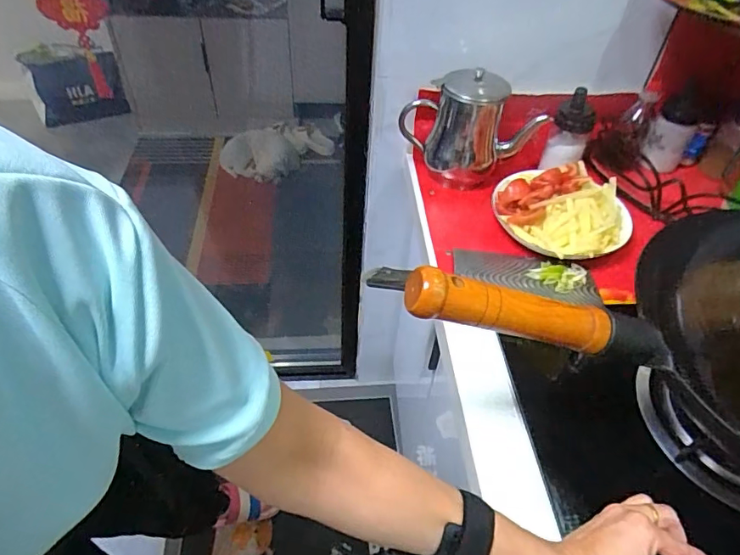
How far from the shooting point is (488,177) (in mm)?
777

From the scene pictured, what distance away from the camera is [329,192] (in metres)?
2.059

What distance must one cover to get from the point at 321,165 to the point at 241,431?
1.935 metres

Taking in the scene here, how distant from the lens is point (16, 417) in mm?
186

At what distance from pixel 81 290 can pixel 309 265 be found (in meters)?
1.792

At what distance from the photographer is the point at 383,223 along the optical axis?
107.8 centimetres

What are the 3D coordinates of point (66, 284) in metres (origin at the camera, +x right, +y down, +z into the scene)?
(-0.114, 0.003, 0.182)

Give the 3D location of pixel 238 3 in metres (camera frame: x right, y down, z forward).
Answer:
(-0.562, -1.173, 2.084)

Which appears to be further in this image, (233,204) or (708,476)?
(233,204)

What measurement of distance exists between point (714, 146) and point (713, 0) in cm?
27.6

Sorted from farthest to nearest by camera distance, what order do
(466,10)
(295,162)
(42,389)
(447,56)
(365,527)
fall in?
(295,162) → (447,56) → (466,10) → (365,527) → (42,389)

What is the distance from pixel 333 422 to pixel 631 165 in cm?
74.3

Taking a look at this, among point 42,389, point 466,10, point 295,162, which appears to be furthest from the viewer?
point 295,162

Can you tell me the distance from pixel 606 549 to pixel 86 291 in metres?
0.386

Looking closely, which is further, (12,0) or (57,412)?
(12,0)

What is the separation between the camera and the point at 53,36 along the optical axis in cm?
77.6

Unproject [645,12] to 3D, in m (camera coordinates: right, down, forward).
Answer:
(0.406, -0.391, 0.716)

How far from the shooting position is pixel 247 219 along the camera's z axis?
220.8 centimetres

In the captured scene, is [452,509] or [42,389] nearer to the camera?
[42,389]

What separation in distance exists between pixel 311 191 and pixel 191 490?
128.0 centimetres

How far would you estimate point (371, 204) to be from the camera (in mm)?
1054

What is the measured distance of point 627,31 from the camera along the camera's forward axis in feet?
2.497

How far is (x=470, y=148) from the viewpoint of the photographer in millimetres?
680
